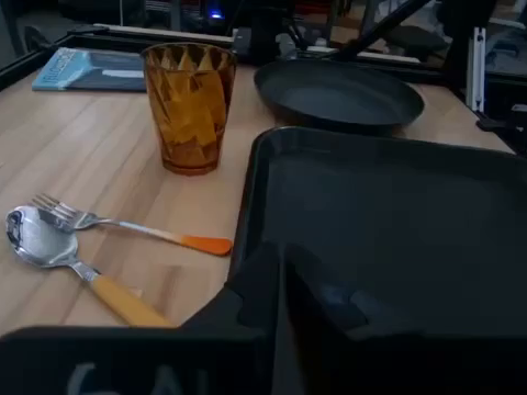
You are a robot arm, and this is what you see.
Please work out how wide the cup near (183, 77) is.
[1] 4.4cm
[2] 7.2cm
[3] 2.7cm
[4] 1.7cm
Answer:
2
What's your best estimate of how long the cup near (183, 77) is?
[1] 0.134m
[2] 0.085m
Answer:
1
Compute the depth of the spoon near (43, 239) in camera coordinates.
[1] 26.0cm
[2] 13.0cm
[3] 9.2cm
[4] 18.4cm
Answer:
1
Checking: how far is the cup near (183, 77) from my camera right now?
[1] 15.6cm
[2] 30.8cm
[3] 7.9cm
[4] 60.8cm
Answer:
2
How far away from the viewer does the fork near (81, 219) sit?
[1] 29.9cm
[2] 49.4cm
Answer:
1
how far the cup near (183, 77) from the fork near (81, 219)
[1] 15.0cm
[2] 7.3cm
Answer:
1
